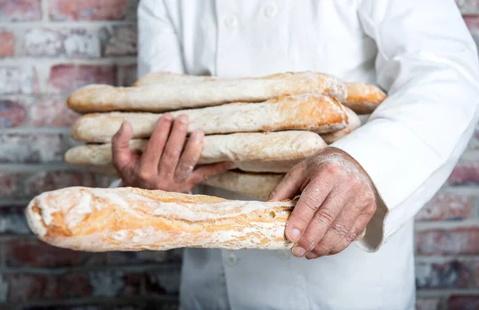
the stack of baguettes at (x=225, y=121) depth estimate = 1.260 m
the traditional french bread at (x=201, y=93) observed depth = 1.283 m
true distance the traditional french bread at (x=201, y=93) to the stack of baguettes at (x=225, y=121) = 0.068 m
